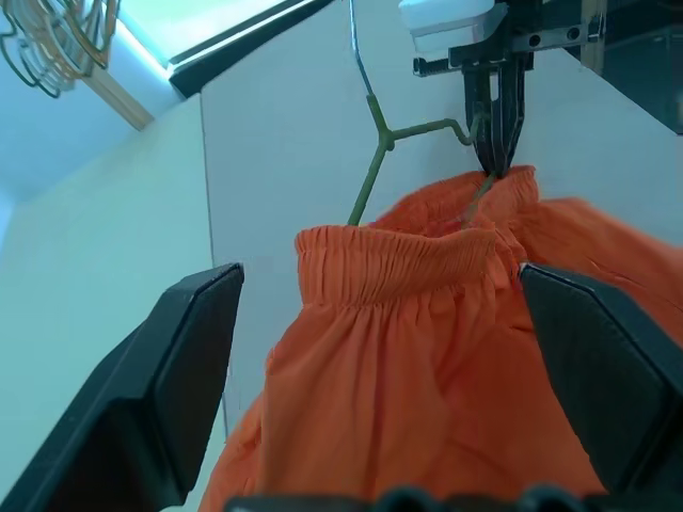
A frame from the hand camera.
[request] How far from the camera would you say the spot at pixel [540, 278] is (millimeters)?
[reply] 96 mm
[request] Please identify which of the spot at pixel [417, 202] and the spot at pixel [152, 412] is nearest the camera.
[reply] the spot at pixel [152, 412]
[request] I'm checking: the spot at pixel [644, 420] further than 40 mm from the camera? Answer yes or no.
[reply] yes
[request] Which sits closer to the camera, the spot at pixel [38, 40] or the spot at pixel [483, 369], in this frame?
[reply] the spot at pixel [483, 369]
